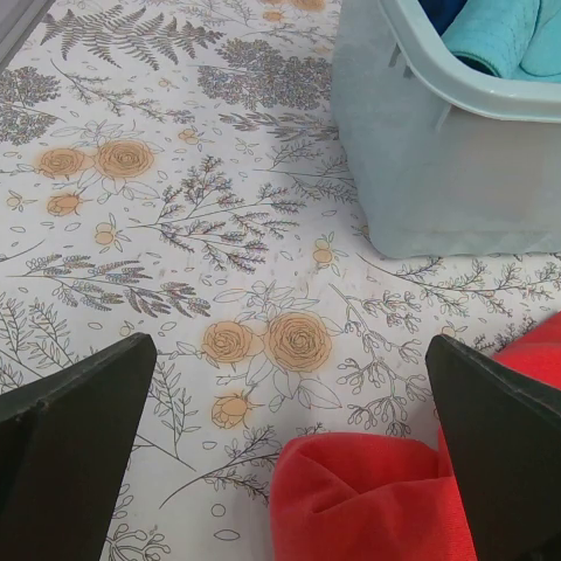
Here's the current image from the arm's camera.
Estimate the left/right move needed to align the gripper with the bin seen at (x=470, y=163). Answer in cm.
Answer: 8.6 centimeters right
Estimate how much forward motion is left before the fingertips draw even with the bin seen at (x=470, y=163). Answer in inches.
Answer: 4.2 inches
